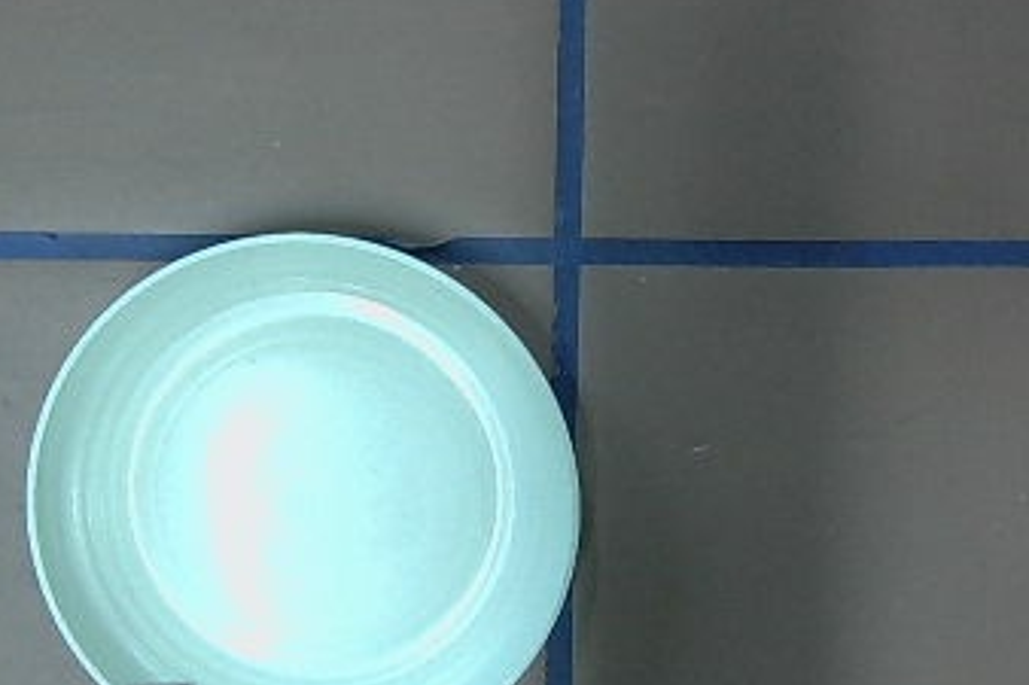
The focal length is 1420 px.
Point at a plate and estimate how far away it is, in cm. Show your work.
Position in the image: (305, 485)
Opposite edges: (28, 503), (576, 503)
Apparent size = 576 − 28 = 548 px
Actual size ≈ 19.5 cm
Depth = focal length × actual size ÷ apparent size = 1420 × 19.5 ÷ 548 = 50.5 cm
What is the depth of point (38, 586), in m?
0.534
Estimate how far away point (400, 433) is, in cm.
52.2
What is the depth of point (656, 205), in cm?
52.0
